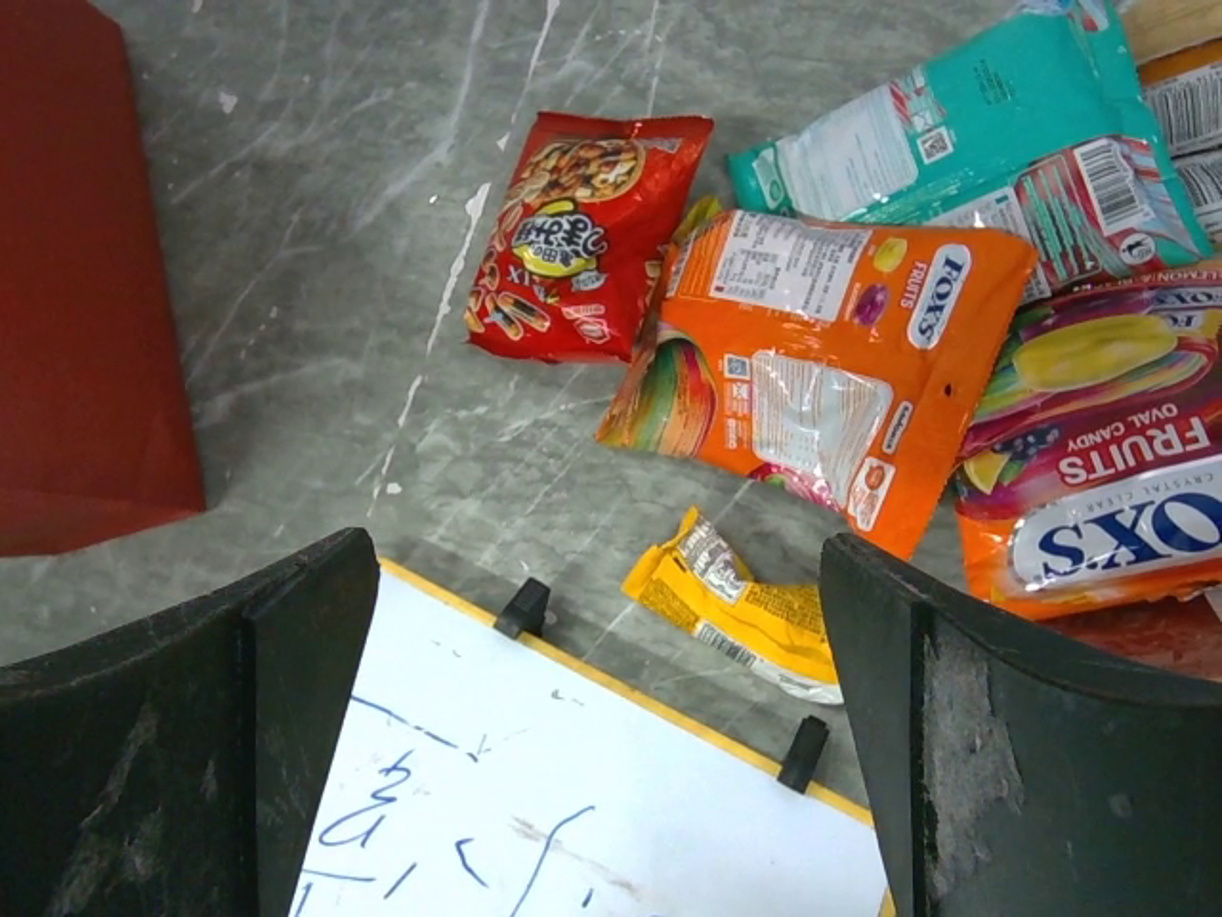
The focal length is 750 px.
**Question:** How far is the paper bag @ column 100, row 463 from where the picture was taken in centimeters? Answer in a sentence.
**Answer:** The depth at the paper bag @ column 100, row 463 is 36 centimeters.

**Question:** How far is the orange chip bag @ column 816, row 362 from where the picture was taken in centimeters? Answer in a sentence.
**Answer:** The depth at the orange chip bag @ column 816, row 362 is 31 centimeters.

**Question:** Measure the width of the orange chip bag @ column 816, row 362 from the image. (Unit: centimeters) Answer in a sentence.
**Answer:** The orange chip bag @ column 816, row 362 is approximately 15 centimeters in width.

